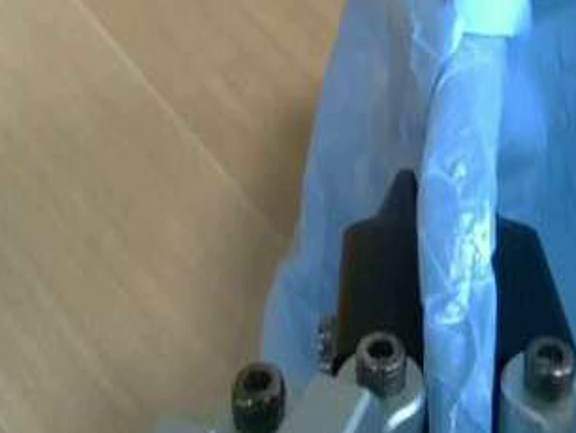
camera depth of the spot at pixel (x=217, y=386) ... 320 mm
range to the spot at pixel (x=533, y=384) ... 87 mm
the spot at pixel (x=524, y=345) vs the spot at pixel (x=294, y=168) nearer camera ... the spot at pixel (x=524, y=345)
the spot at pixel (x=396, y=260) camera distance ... 112 mm
